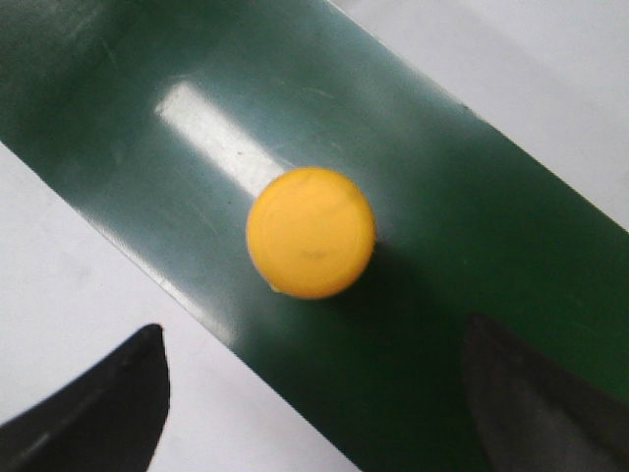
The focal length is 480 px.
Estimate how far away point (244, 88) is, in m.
0.218
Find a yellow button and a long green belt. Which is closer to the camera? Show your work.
Yellow button: at (311, 226), depth ≈ 12.7 cm
Long green belt: at (121, 92), depth ≈ 22.4 cm
Depths: 12.7 < 22.4
Closer: yellow button
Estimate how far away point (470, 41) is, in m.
0.281
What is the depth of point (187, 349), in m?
0.285
